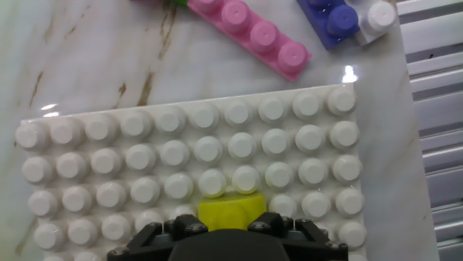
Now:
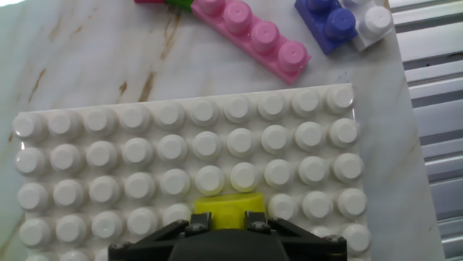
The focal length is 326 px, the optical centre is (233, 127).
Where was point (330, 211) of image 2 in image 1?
[328, 210]
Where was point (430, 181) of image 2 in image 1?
[426, 172]
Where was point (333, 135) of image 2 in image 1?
[333, 139]
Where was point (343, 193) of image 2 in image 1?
[341, 193]
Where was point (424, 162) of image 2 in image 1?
[422, 154]
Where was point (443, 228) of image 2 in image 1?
[438, 217]
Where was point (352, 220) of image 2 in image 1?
[349, 218]
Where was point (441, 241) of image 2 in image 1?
[435, 227]
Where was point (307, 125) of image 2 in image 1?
[307, 128]
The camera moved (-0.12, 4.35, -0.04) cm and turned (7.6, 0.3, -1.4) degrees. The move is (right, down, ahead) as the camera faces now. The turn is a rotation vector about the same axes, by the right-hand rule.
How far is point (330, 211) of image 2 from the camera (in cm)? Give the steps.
In image 1: (328, 210)
Lens distortion: small
With the camera's turn undone = (328, 210) rotated by (-7.6, -0.3, 1.4) degrees = (328, 260)
Parallax in y = 260 - 211 = 49 px
Pixels from centre = 260 - 127 = 133 px
Depth = (focal length × move down - pixels from centre × move ahead) / parallax = (326 × 4.35 - 133 × (-0.04)) / 49 = (1418.1 - (-5.32)) / 49 = 1423.42 / 49 = 29.0 cm
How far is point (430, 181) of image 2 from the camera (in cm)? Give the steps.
In image 1: (426, 172)
Lens distortion: small
With the camera's turn undone = (426, 172) rotated by (-7.6, -0.3, 1.4) degrees = (427, 222)
Parallax in y = 222 - 181 = 41 px
Pixels from centre = 222 - 127 = 95 px
Depth = (focal length × move down - pixels from centre × move ahead) / parallax = (326 × 4.35 - 95 × (-0.04)) / 41 = (1418.1 - (-3.8)) / 41 = 1421.9 / 41 = 34.7 cm
